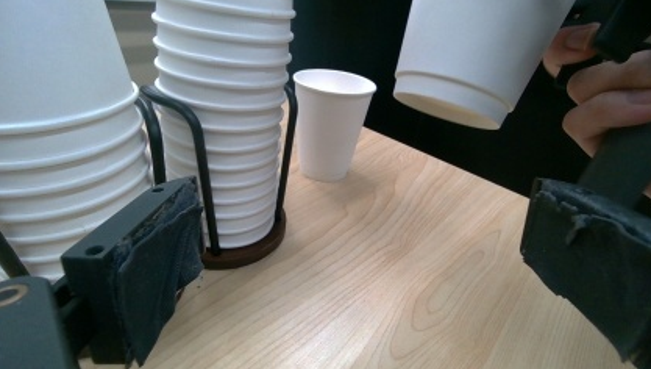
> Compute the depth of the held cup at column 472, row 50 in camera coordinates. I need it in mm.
149 mm.
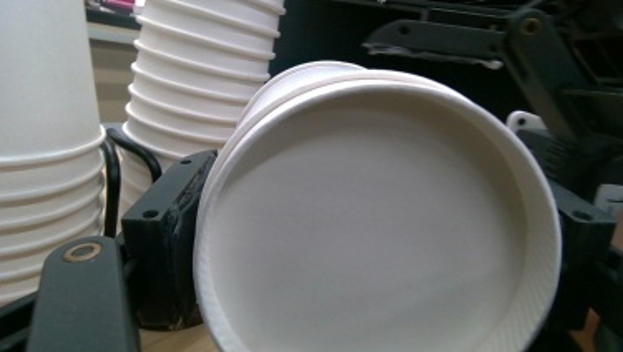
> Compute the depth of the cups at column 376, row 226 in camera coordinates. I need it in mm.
76 mm.
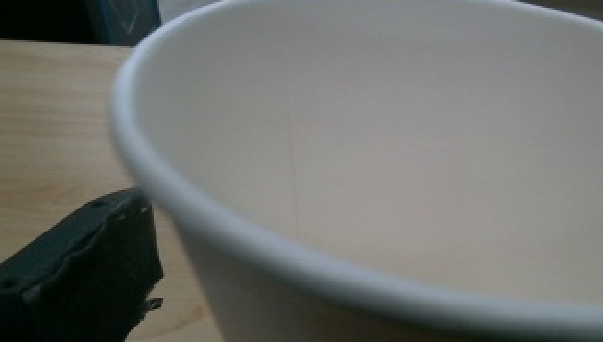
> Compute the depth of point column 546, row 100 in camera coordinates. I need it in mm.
84 mm.
